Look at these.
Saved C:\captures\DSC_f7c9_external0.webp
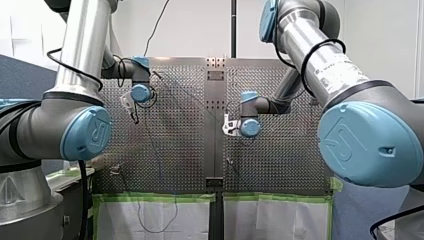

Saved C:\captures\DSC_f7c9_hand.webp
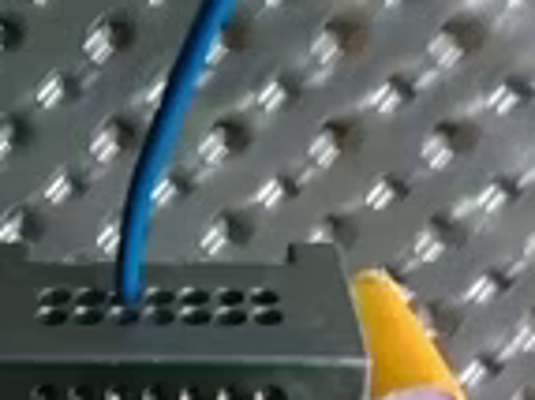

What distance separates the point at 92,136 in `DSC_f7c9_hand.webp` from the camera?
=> Looks like 20.5 centimeters.
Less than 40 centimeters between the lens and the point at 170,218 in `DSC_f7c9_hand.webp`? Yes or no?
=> yes
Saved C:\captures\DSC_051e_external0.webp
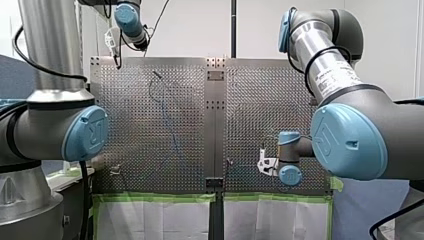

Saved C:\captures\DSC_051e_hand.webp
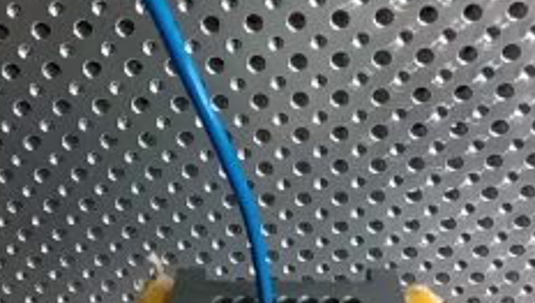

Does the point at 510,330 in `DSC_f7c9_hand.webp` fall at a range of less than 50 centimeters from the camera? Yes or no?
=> yes
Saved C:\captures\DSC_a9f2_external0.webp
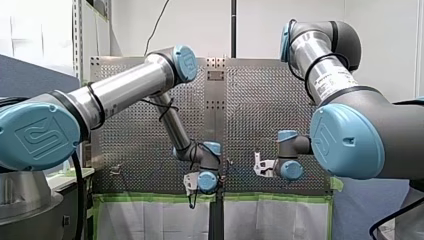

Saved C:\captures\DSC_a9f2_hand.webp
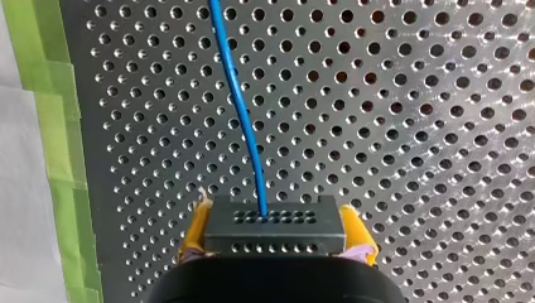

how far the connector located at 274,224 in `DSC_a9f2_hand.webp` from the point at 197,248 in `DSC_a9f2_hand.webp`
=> Roughly 2.3 centimeters in a straight line.
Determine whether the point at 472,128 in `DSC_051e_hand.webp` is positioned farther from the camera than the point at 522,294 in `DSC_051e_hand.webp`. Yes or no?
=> no
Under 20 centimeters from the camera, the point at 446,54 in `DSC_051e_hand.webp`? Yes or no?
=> no
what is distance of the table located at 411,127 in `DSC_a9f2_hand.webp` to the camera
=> It's 27.5 centimeters away.
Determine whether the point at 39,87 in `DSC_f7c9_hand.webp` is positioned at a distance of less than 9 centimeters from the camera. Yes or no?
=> no
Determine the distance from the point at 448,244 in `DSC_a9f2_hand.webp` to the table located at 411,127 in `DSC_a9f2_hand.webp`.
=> The distance is about 10.5 centimeters.
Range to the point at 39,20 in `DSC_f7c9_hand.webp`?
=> I'd say 19.4 centimeters.
